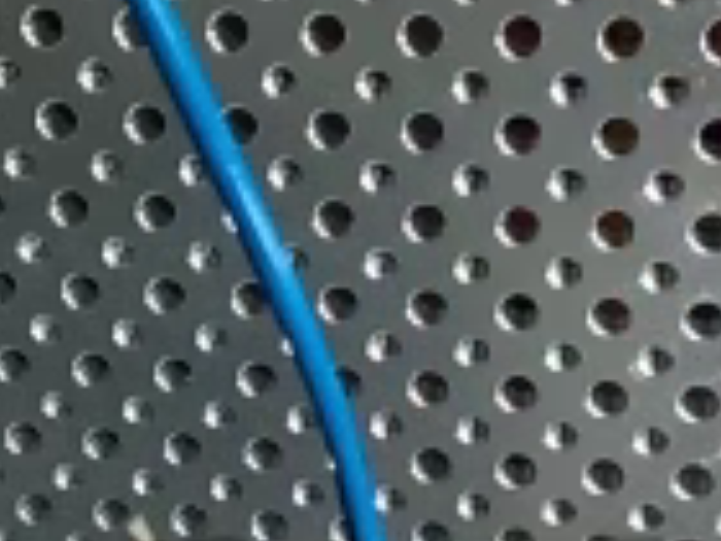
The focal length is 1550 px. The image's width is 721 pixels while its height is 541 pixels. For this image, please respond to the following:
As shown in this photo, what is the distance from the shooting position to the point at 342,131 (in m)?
0.334

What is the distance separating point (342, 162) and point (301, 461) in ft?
0.247

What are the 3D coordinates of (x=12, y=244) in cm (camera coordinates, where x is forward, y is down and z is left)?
(35.5, -0.6, 7.9)

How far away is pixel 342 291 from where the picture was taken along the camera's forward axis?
1.144ft

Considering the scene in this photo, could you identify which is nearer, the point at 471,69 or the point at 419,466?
the point at 471,69

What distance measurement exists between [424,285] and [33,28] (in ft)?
0.325

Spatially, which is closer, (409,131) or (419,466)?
(409,131)

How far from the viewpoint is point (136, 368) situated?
1.189ft

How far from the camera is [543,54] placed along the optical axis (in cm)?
31.5

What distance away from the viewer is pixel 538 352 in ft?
1.118

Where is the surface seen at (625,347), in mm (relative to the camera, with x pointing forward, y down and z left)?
(336, 17, -58)

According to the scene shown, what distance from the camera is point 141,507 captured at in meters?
0.378

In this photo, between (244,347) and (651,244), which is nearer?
(651,244)

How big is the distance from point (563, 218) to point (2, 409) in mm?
144

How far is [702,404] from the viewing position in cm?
34.2

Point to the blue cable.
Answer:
(239, 203)

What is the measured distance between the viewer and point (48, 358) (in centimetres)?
36.6

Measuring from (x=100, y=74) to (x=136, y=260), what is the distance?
0.041 m
